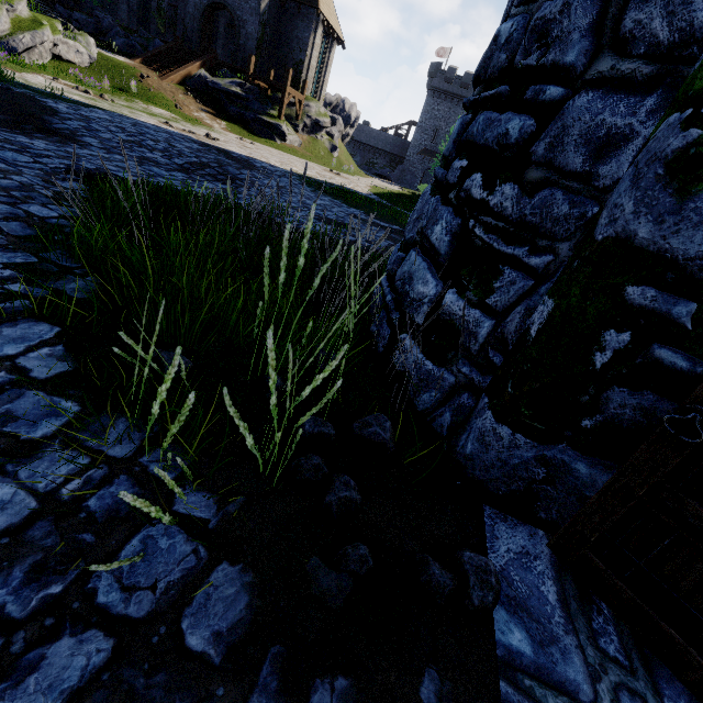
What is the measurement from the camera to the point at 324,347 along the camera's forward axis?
295cm

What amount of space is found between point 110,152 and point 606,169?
8.96 m

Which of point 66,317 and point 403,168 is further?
point 403,168

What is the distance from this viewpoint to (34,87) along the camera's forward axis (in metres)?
9.99

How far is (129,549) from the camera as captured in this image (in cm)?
138

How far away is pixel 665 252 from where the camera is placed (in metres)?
1.46

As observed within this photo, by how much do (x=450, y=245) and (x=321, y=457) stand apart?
75.8 inches

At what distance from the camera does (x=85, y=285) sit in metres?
2.90

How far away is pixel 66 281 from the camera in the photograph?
2.85 meters

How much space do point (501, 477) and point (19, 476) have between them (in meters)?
2.39

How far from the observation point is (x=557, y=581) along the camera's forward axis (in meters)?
1.88

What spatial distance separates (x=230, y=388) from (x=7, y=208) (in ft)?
10.6

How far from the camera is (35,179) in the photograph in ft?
14.5

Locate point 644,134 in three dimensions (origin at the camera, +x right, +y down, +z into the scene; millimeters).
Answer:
(1601, -1187, 1923)

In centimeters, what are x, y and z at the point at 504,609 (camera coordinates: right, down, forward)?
(72, 122, 166)

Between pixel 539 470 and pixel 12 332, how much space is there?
329cm

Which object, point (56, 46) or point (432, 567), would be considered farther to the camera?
point (56, 46)

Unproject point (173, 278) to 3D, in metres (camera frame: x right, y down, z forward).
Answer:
(-1.61, -0.66, 3.18)

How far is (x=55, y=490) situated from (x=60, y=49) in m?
27.8

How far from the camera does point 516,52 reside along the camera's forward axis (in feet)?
8.90

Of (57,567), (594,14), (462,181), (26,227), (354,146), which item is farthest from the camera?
(354,146)

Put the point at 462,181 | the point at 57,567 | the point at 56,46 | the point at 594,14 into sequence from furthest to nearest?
the point at 56,46, the point at 462,181, the point at 594,14, the point at 57,567

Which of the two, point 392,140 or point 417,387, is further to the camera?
point 392,140
